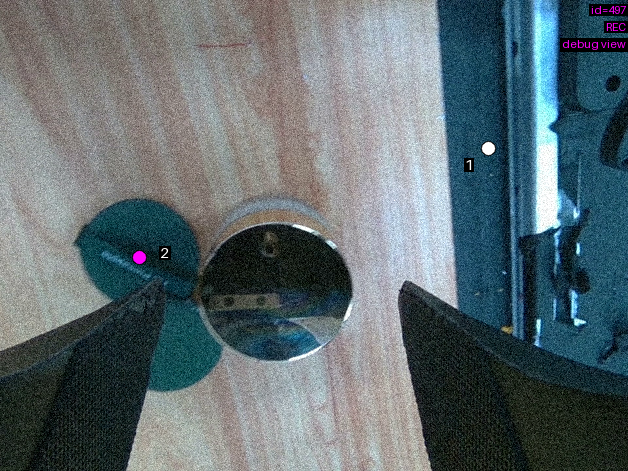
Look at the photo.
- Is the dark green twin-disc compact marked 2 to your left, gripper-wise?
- yes
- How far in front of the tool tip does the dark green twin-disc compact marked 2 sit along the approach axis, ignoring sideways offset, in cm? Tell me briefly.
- Approximately 3.1 cm.
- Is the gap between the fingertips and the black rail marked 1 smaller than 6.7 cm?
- no
